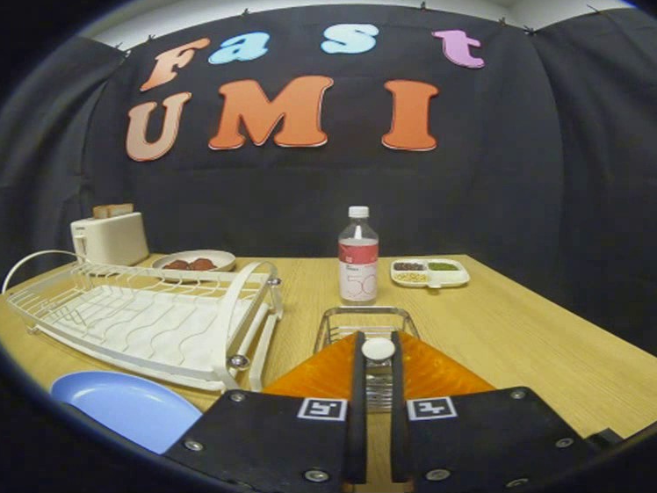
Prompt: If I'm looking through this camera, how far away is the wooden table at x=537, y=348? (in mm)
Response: Roughly 266 mm.

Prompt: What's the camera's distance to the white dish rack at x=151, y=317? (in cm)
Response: Roughly 35.7 cm.

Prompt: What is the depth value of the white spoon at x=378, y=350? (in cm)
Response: Roughly 11.6 cm.

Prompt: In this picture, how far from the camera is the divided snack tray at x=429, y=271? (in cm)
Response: Roughly 56.8 cm.

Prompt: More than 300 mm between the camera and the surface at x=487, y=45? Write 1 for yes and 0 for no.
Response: 1

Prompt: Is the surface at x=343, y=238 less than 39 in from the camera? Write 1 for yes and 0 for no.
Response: 1

